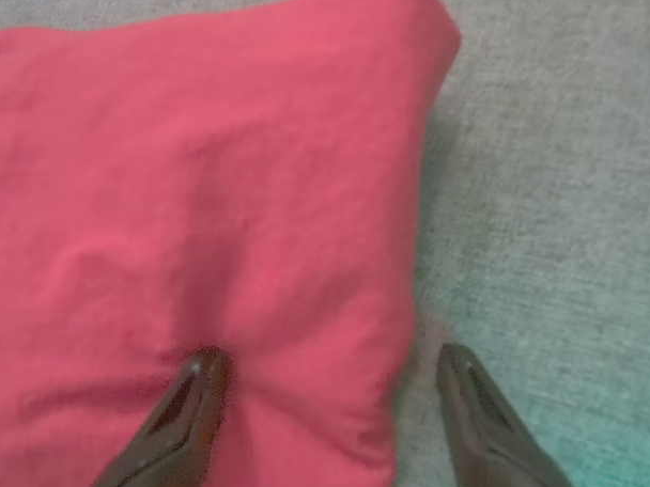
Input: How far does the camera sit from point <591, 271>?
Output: 3.8 in
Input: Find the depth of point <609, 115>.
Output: 4.3 in
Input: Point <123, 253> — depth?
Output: 4.0 in
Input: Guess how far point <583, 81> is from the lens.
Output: 4.5 in
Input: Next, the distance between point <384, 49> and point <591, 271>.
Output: 2.1 in
